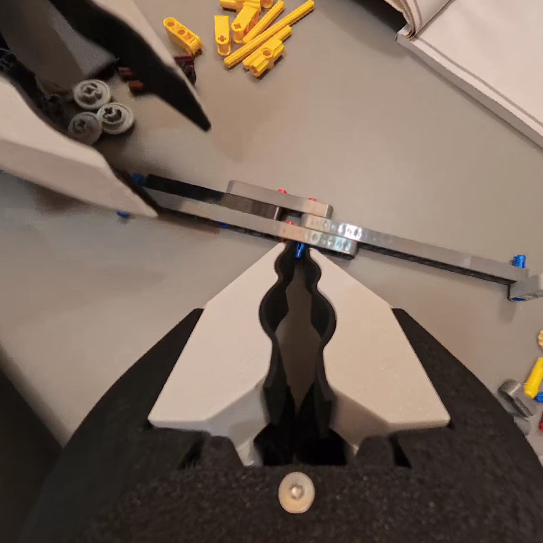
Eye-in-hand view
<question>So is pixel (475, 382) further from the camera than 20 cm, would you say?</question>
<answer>No</answer>
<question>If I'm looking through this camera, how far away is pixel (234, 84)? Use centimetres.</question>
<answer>18.3 cm</answer>
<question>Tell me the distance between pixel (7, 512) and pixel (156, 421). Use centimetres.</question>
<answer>9.7 cm</answer>
